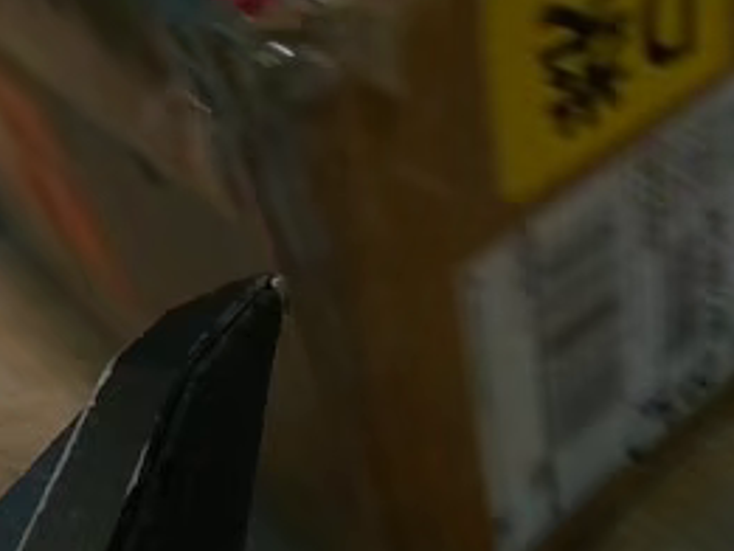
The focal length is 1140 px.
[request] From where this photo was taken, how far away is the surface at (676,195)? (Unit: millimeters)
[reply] It's 218 mm away.
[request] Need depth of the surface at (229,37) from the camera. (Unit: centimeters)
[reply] It's 15.5 cm away.
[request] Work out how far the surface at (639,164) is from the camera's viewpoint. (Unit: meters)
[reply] I'd estimate 0.206 m.
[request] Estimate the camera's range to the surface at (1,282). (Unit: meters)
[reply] Somewhere near 0.379 m.
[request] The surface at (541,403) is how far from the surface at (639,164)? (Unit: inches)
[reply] That's roughly 2.0 in.
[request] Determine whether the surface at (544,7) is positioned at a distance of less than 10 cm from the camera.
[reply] no
